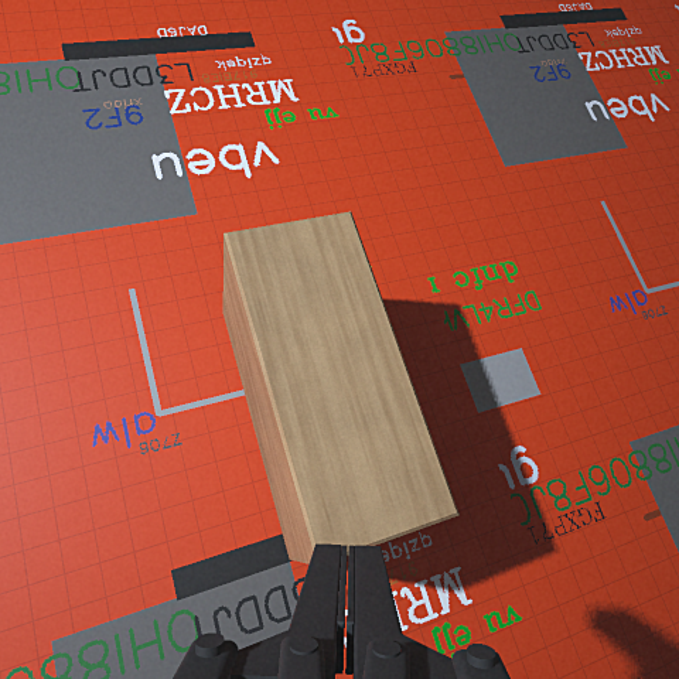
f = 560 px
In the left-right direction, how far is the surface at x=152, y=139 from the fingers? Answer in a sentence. To be in line with the surface at x=152, y=139, the fingertips should slide 13.7 centimetres to the left.
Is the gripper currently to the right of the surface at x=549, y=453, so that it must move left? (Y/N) N
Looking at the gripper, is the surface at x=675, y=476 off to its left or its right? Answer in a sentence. The lateral correction needed for the surface at x=675, y=476 is to the right.
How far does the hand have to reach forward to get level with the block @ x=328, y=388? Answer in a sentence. Looking down the gripper's axis, the fingertips are behind the block @ x=328, y=388 by 10.2 centimetres.
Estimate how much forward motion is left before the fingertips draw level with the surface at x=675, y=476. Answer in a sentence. To be level with the surface at x=675, y=476, the gripper must still advance 24.0 centimetres.
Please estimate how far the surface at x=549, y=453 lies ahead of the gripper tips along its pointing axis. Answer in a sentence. The approach-axis offset between the TCP and the surface at x=549, y=453 is 22.5 centimetres.
